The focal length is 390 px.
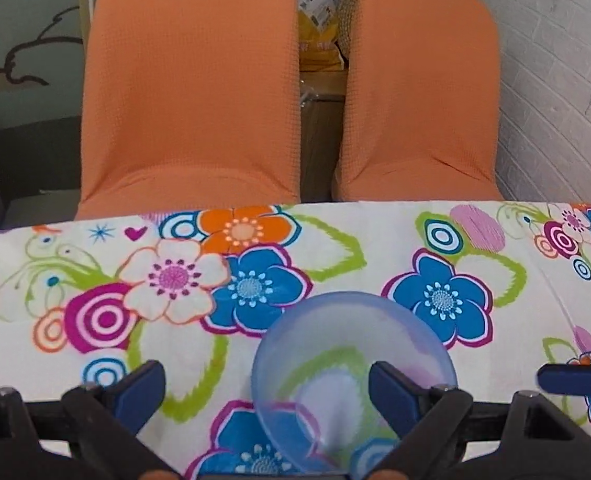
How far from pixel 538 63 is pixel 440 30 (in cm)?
31.5

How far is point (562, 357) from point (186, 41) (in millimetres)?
631

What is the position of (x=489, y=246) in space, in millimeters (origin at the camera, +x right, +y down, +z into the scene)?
(166, 3, 305)

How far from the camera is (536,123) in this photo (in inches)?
30.89

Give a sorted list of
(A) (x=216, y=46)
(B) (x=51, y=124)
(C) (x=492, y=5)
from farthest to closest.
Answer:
1. (B) (x=51, y=124)
2. (C) (x=492, y=5)
3. (A) (x=216, y=46)

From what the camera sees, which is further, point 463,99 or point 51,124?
point 51,124

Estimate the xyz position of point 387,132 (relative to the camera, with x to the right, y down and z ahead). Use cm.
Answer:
(17.9, -21.1, 72.9)

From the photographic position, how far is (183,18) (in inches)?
20.71

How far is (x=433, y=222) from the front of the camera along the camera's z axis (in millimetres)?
312

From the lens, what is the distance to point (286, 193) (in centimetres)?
66.5

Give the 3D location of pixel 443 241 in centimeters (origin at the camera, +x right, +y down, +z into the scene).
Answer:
(12.0, -0.1, 30.0)

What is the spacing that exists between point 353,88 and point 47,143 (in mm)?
1035

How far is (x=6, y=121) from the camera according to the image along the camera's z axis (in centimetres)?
99.9

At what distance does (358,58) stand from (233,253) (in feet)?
1.75

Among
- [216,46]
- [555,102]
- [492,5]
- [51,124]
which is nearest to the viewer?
[216,46]

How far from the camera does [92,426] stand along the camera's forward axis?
70mm

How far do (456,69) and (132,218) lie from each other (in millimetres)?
703

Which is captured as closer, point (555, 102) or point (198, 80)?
point (198, 80)

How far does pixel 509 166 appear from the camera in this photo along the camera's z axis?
901 mm

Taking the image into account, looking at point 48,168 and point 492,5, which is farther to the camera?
point 48,168

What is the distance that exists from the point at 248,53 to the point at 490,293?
500 mm

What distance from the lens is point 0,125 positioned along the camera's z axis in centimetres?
99.8

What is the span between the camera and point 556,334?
9.92 inches
